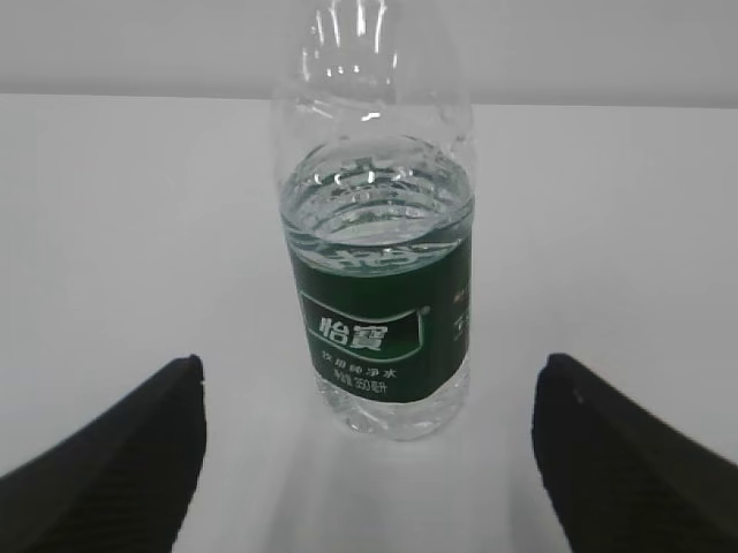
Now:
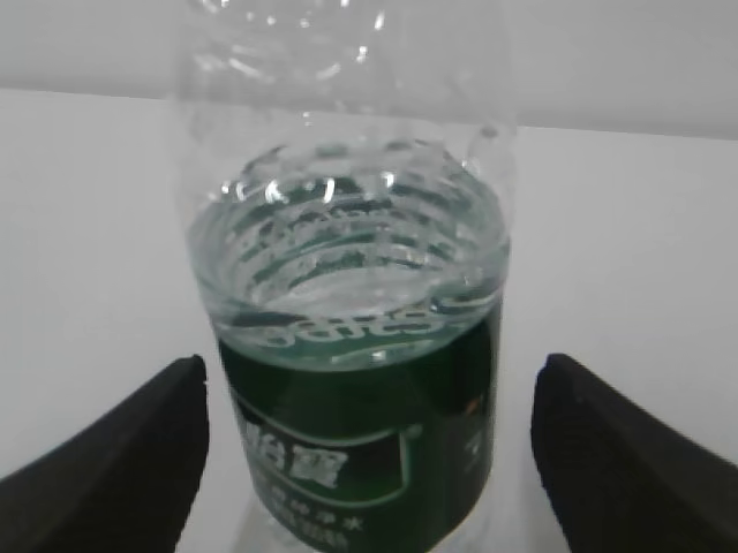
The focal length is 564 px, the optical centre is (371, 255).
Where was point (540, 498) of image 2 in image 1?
[504, 370]
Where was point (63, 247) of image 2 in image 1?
[116, 226]
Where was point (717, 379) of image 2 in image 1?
[627, 286]
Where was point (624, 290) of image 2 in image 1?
[562, 229]
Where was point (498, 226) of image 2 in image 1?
[466, 187]
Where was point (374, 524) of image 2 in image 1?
[402, 372]
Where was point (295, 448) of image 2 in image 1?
[355, 328]
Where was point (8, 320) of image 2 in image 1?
[89, 286]
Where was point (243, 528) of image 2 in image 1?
[305, 405]
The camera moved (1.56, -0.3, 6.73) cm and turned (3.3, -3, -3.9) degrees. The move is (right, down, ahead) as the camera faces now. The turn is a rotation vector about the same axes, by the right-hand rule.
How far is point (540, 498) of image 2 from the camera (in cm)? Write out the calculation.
Same point in image 1: (504, 370)
Lens distortion: small
Without the rotation = (504, 370) rotated by (-3.3, 3, 3.9) degrees = (528, 416)
Disparity in y = 416 - 498 = -82 px
Pixels from centre = 416 - 255 = 161 px
Depth = (focal length * move down - pixels from centre * move ahead) / disparity = (564 * (-0.3) - 161 * 6.73) / (-82) = (-169.2 - 1083.53) / (-82) = -1252.73 / (-82) = 15.3 cm
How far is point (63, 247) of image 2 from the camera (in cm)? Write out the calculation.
Same point in image 1: (116, 226)
Lens distortion: small
Without the rotation = (116, 226) rotated by (-3.3, 3, 3.9) degrees = (153, 243)
Disparity in x = 153 - 63 = 90 px
Pixels from centre = 153 - 371 = -218 px
Depth = (focal length * move right - pixels from centre * move ahead) / disparity = (564 * 1.56 - (-218) * 6.73) / 90 = (879.84 - (-1467.14)) / 90 = 2346.98 / 90 = 26.1 cm
